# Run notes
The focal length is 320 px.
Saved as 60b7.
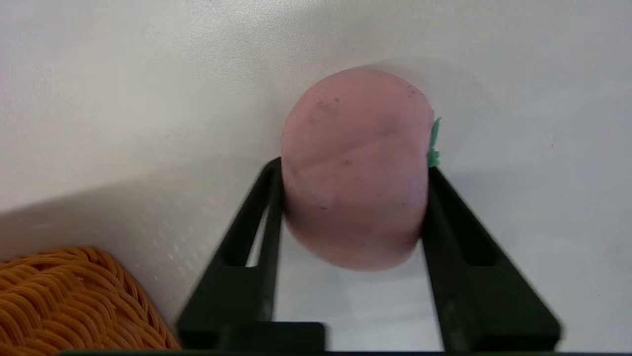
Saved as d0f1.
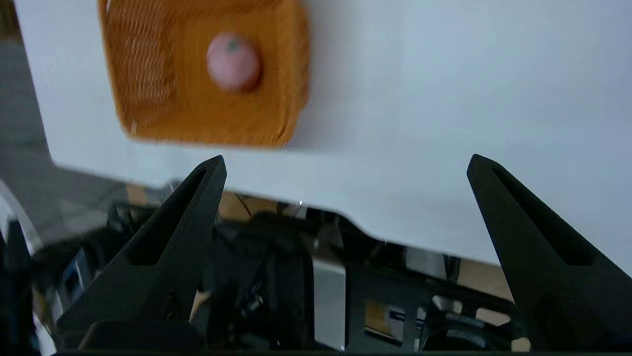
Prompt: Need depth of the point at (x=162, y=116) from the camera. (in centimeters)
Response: around 48.6 cm

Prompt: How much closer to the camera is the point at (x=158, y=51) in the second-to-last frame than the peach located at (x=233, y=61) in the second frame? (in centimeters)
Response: 26.2 cm

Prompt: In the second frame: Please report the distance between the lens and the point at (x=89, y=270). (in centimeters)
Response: around 58.6 cm

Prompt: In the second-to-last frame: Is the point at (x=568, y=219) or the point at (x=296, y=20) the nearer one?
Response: the point at (x=296, y=20)

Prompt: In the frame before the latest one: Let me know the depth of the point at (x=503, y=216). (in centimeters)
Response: around 17.9 cm

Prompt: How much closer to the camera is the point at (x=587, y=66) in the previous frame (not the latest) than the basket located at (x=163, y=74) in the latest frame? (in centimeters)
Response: 34.4 cm

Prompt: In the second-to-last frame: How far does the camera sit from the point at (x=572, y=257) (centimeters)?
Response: around 19.0 cm

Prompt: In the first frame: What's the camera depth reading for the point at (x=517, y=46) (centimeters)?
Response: around 14.3 cm

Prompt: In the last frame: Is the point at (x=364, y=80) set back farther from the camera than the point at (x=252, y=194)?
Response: no

